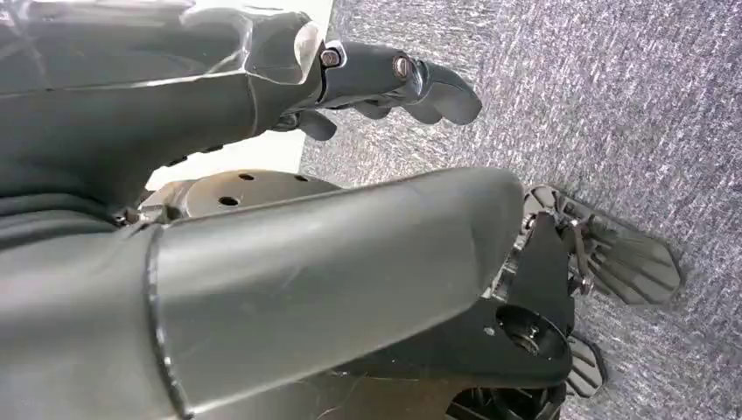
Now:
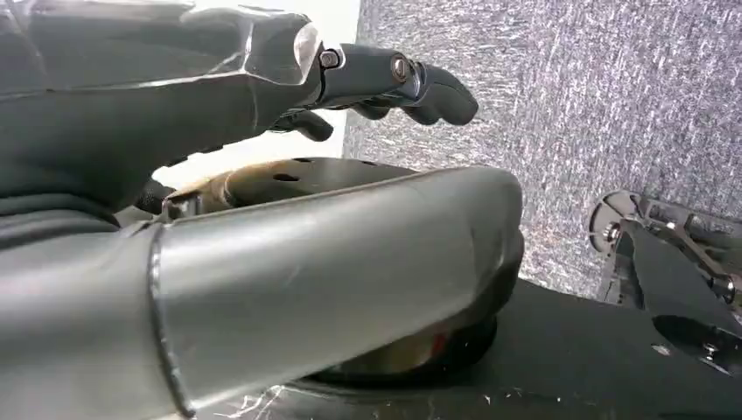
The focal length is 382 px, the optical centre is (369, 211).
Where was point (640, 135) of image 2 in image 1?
[569, 138]
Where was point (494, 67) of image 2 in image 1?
[460, 51]
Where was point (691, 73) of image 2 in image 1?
[617, 91]
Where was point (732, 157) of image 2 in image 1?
[633, 170]
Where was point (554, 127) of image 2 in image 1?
[503, 118]
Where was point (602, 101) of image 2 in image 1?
[545, 101]
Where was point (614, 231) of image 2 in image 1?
[532, 221]
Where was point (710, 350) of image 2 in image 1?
[534, 331]
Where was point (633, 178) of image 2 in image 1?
[558, 176]
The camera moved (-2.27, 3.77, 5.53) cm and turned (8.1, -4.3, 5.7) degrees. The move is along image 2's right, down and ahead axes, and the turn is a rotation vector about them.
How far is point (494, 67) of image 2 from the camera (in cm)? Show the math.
Same point in image 1: (460, 51)
Lens distortion: small
Without the rotation = (460, 51) rotated by (-8.1, 4.3, -5.7) degrees = (472, 100)
Disparity in y = 100 − 67 = 33 px
Pixels from centre = 100 − 211 = -111 px
Depth = (focal length × move down − pixels from centre × move ahead) ÷ disparity = (382 × 3.77 − (-111) × 5.53) ÷ 33 = (1440.14 − (-613.83)) ÷ 33 = 2053.97 ÷ 33 = 62.2 cm
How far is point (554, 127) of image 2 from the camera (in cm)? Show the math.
Same point in image 1: (503, 118)
Lens distortion: small
Without the rotation = (503, 118) rotated by (-8.1, 4.3, -5.7) degrees = (525, 158)
Disparity in y = 158 − 127 = 31 px
Pixels from centre = 158 − 211 = -53 px
Depth = (focal length × move down − pixels from centre × move ahead) ÷ disparity = (382 × 3.77 − (-53) × 5.53) ÷ 31 = (1440.14 − (-293.09)) ÷ 31 = 1733.23 ÷ 31 = 55.9 cm
